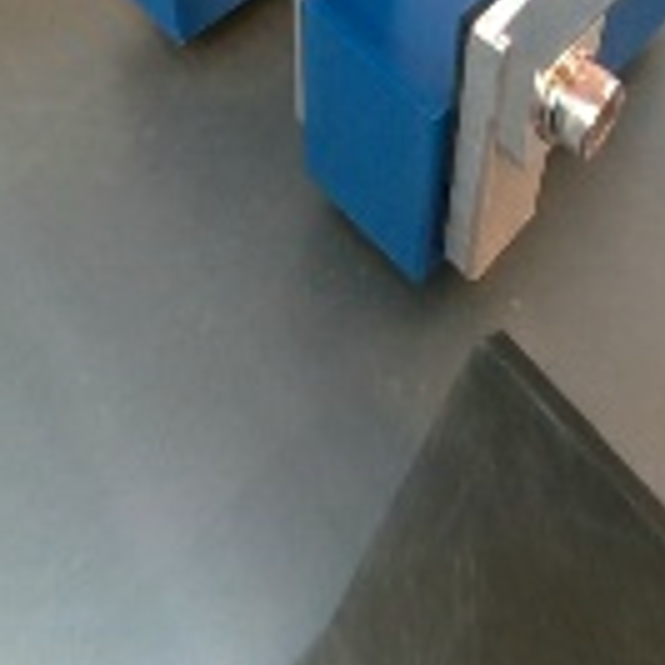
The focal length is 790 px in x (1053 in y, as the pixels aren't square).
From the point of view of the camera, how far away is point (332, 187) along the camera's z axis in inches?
6.08

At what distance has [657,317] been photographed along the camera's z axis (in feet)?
0.49

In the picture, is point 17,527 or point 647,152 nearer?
point 17,527

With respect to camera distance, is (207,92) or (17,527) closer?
(17,527)

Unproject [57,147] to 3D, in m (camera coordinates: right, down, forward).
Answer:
(-0.059, -0.030, 0.169)

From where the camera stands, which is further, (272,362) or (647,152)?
(647,152)

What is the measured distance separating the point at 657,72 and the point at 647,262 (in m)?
0.05

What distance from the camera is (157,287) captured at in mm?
152

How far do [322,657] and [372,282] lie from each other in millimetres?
59

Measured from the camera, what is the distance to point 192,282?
0.15 metres

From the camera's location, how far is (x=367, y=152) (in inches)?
5.59

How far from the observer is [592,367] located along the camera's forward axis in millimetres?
144

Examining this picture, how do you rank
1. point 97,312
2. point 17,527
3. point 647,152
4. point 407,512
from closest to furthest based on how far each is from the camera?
point 407,512, point 17,527, point 97,312, point 647,152

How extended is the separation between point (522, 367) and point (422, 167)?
41 mm

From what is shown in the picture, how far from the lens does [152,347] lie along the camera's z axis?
14.6 cm

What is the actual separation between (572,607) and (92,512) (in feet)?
0.25

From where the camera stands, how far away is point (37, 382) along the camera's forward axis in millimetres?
142

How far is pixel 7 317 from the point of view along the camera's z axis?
5.83 inches

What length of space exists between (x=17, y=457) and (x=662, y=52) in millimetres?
159

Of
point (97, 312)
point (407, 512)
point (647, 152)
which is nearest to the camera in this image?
point (407, 512)

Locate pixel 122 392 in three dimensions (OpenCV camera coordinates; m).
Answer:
(-0.037, 0.008, 0.141)

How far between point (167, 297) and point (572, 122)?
0.08m

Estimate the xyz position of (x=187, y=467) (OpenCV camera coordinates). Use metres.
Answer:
(-0.024, 0.017, 0.134)
